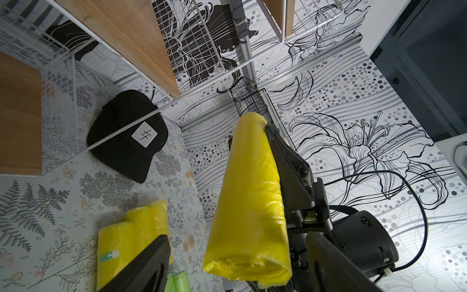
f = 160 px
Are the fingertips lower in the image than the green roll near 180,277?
No.
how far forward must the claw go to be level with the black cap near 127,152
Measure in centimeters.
The black cap near 127,152 is 28.9 cm ahead.
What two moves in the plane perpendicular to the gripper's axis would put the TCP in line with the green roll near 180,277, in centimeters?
The gripper should go 13.4 cm to the left and 35.1 cm down.
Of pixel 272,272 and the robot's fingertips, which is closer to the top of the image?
The robot's fingertips are nearer the top of the image than pixel 272,272.
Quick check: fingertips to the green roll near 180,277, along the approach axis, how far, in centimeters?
15.7 cm forward.
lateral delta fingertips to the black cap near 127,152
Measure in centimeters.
Close to 26.6 cm to the left.
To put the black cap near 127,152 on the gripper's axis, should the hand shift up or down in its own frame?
In the end effector's frame, the vertical direction toward the black cap near 127,152 is down.
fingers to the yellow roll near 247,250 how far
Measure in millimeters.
Approximately 10 mm.
